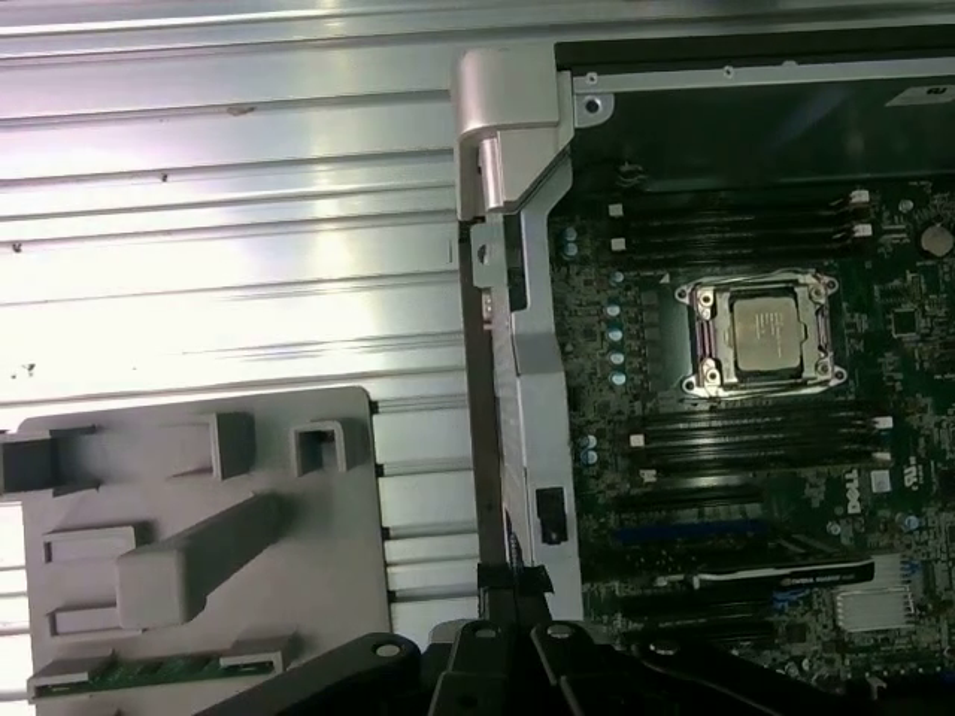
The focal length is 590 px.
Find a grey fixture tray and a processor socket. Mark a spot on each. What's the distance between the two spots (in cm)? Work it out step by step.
Grey fixture tray: pixel (321, 524), depth ≈ 36.3 cm
Processor socket: pixel (766, 330), depth ≈ 35.4 cm
Offset across the image ≈ 29.5 cm
Depth offset = 36.3 - 35.4 = 0.9 cm
Straight-line distance = sqrt(offset across the image^2 + depth offset^2) = sqrt(29.5^2 + 0.9^2) = 29.5 cm
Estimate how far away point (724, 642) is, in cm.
35.0
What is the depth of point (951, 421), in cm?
36.2
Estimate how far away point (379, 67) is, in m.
0.380
